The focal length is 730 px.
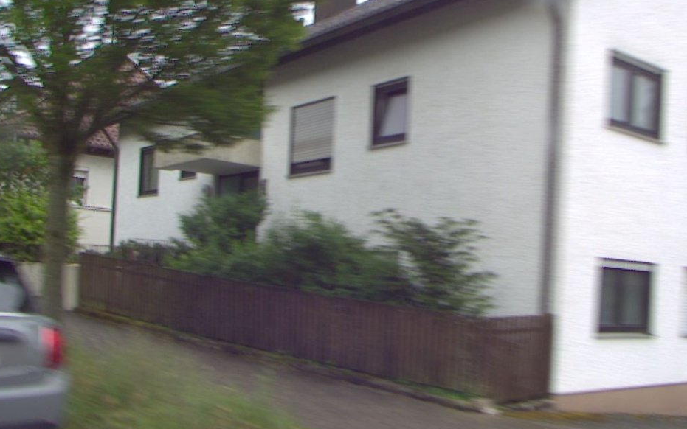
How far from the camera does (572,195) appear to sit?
358 inches

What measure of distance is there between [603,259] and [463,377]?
8.05 feet

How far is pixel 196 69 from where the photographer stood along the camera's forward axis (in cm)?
643

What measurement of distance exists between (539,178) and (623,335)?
2.49 meters

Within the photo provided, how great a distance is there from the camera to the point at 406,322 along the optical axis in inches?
341

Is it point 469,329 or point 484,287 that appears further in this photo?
point 484,287

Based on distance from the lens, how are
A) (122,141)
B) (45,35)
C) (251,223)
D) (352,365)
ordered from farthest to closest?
(122,141), (251,223), (352,365), (45,35)

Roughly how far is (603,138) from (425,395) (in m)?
4.02

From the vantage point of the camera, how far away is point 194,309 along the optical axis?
10.7 meters

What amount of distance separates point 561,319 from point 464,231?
1971 millimetres

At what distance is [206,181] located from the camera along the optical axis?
1707cm

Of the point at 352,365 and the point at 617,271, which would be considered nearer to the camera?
the point at 352,365

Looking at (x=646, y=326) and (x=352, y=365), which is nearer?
(x=352, y=365)

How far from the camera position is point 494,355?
8.16 m

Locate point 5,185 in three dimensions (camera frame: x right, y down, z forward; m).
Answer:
(-7.24, -0.58, 15.92)

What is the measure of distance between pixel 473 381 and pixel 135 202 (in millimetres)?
13549

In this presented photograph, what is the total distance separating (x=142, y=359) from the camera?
5938mm

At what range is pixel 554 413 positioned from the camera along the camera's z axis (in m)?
8.62

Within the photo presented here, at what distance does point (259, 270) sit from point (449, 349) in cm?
323

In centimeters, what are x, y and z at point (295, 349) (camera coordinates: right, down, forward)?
(-63, 173, 956)

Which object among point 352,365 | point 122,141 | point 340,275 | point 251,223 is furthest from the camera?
point 122,141

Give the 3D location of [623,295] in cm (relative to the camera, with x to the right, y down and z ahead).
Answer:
(389, 108, 995)

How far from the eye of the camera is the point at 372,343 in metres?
8.90
